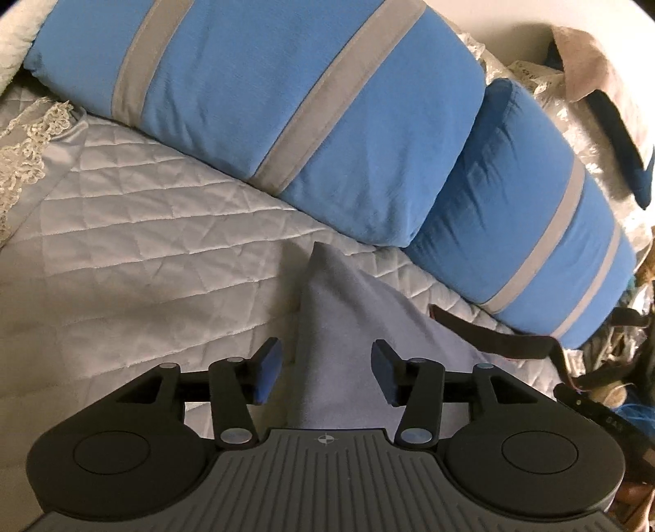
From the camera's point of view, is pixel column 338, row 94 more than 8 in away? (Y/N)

Y

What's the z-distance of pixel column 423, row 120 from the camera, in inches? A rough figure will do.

12

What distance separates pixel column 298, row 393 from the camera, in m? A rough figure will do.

0.20

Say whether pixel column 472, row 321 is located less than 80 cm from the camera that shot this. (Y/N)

Y

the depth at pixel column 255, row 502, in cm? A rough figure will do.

4

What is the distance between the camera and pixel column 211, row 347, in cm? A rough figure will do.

22

